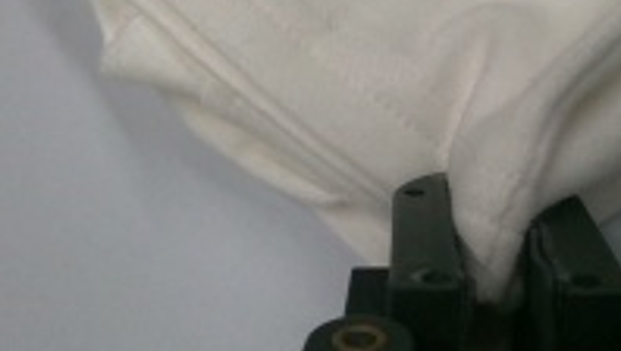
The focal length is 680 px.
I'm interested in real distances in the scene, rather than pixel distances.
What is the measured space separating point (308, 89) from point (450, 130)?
2.1cm

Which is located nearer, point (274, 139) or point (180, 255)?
point (274, 139)

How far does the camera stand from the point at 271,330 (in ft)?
0.36

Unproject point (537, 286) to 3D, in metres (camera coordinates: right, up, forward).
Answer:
(0.026, -0.013, 0.075)

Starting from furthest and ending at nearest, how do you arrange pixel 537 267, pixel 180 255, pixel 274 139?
pixel 180 255, pixel 274 139, pixel 537 267

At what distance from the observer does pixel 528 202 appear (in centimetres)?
8.4

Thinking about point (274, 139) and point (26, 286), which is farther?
point (26, 286)

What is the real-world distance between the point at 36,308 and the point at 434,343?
7.7 cm

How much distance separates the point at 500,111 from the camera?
0.282 ft

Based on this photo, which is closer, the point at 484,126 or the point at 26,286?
the point at 484,126

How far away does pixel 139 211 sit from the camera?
12.6 cm

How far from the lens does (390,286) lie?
0.237 feet

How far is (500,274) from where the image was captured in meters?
0.08

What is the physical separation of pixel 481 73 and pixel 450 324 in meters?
0.04

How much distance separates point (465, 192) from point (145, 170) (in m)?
0.07

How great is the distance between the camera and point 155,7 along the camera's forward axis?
104mm

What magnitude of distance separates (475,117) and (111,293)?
6.9 centimetres

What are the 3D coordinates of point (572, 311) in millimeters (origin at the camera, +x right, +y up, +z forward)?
(27, -14, 68)

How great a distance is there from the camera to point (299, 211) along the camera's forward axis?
9.9 cm

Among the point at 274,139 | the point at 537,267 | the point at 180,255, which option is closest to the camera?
the point at 537,267

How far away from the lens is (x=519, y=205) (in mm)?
84

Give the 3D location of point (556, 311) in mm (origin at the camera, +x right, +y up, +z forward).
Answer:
(26, -14, 69)

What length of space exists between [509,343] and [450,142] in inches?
1.11
